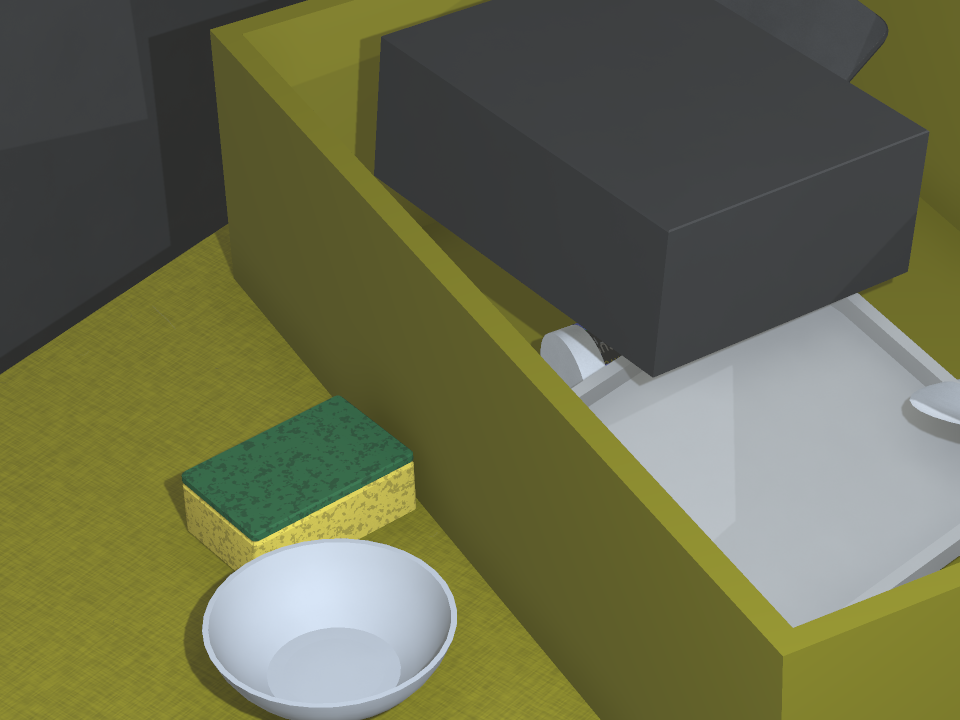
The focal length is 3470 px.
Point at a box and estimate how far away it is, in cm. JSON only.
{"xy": [649, 166], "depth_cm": 178.0}
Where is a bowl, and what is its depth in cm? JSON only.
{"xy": [330, 628], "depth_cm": 177.2}
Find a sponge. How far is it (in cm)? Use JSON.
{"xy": [300, 484], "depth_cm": 181.0}
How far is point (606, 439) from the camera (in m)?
1.622
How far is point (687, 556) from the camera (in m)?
1.557
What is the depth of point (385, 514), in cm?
183.6
